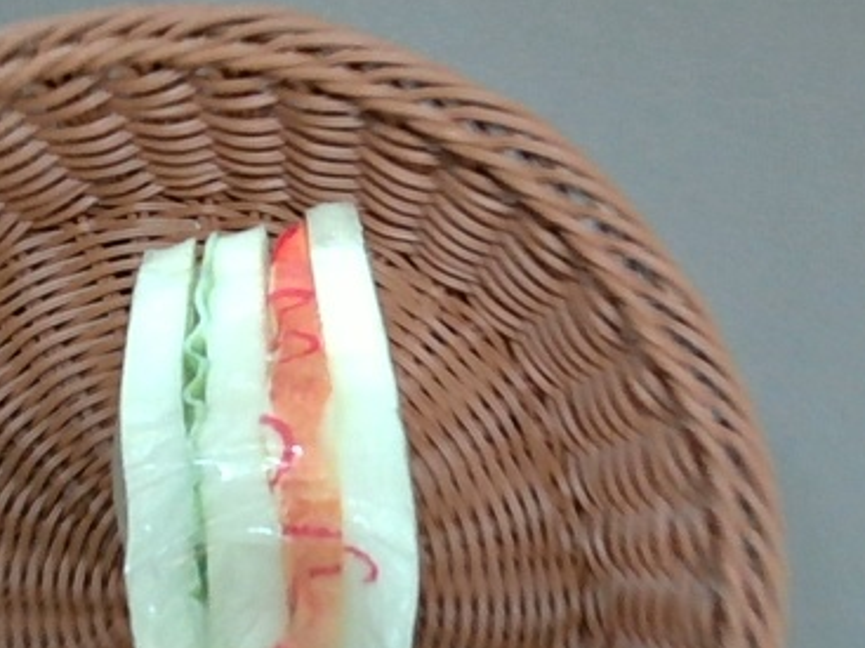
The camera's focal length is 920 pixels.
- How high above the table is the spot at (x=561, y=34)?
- about 0.0 centimetres
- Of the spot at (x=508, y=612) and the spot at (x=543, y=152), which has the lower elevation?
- the spot at (x=508, y=612)
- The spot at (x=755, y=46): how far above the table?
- about 0.0 centimetres
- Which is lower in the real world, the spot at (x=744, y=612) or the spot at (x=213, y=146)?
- the spot at (x=213, y=146)
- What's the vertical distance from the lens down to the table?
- about 27.3 centimetres
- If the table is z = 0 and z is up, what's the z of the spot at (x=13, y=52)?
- about 5.5 centimetres
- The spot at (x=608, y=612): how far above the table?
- about 2.3 centimetres
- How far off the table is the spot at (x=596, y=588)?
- about 1.8 centimetres
